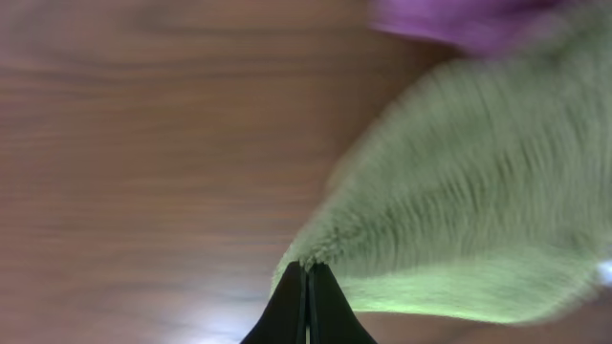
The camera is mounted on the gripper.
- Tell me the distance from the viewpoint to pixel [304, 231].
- 196 mm.
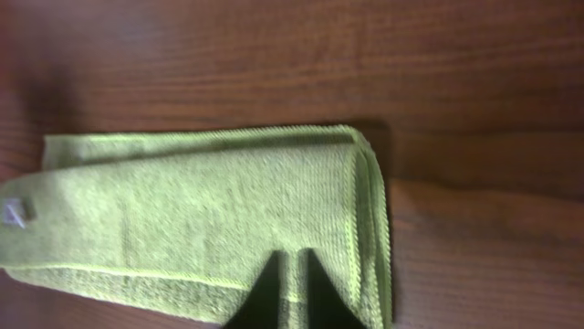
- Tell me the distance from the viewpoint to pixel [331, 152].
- 155 mm.
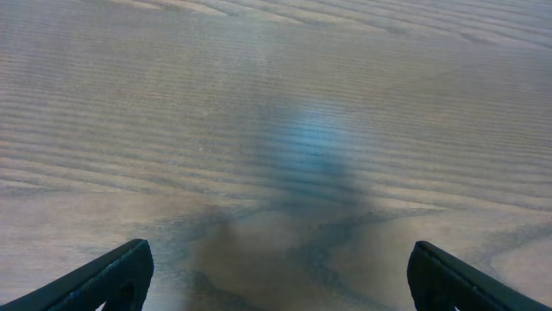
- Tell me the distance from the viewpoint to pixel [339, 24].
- 273 mm.
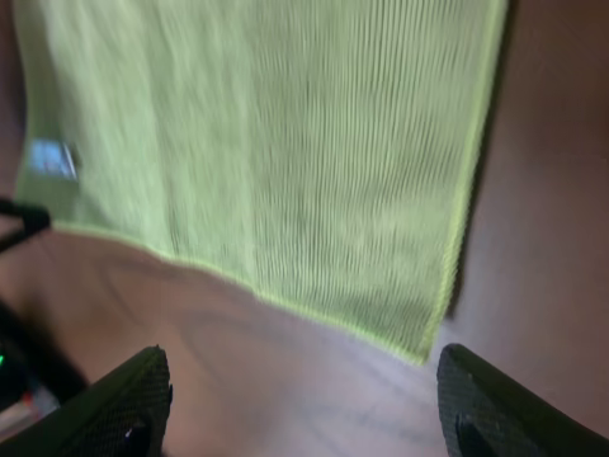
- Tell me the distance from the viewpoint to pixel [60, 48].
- 256 mm.
